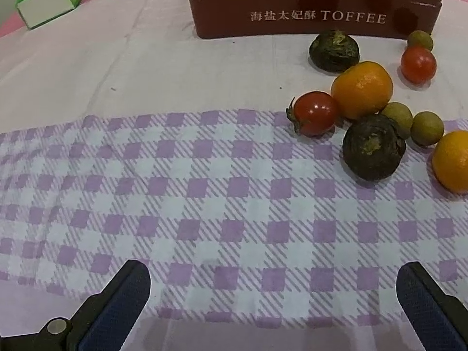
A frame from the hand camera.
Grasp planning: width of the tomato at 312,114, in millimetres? I'd put it at 29 mm.
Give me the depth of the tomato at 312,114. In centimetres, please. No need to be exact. Around 17 cm.
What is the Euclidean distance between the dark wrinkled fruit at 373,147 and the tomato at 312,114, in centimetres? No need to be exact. Approximately 4 cm.
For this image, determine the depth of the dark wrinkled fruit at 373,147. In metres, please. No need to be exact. About 0.16 m from the camera.
